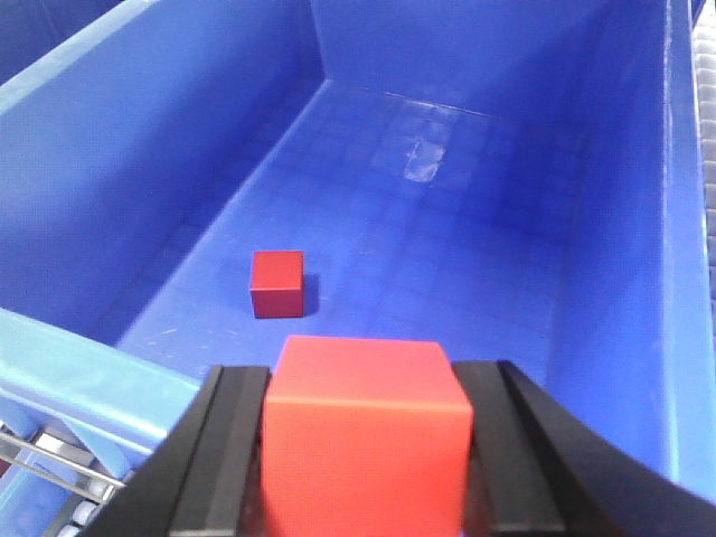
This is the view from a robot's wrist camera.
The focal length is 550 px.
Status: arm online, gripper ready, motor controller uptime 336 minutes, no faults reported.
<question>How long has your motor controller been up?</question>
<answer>336 minutes</answer>
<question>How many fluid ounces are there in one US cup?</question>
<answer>8 fluid ounces</answer>
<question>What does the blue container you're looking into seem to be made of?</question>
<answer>It seems to be made of smooth plastic.</answer>
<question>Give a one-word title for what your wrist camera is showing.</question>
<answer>Cubes</answer>
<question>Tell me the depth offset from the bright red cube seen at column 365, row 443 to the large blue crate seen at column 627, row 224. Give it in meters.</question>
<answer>0.213 meters</answer>
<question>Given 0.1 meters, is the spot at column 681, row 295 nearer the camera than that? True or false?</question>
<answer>false</answer>
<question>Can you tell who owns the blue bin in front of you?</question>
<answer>No, I can't tell who owns it from the image.</answer>
